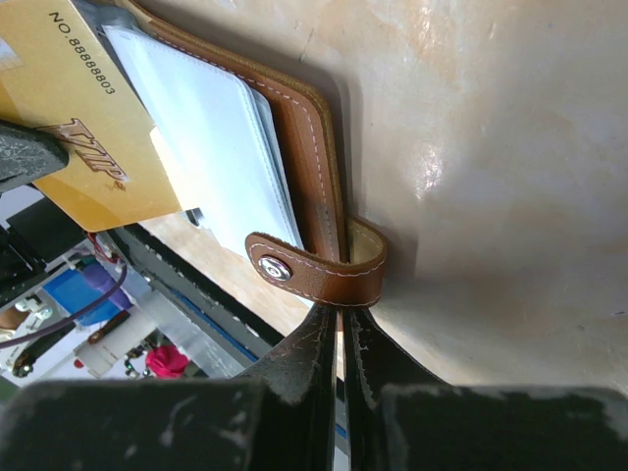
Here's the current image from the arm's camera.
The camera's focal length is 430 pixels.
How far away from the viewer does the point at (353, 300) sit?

11.2 centimeters

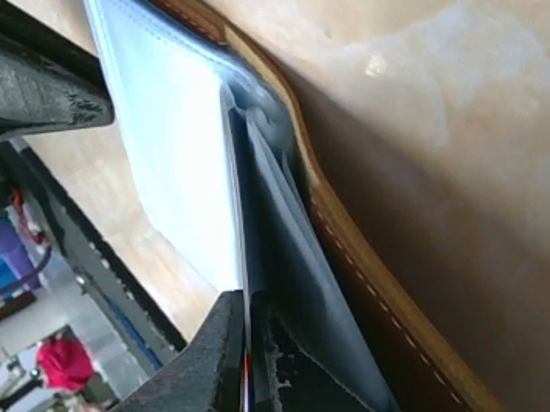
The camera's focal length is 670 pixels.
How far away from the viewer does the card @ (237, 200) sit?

13.5 centimeters

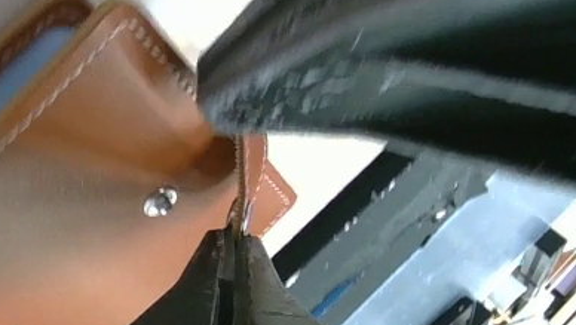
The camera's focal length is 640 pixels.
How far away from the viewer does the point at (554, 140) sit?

10.8 centimeters

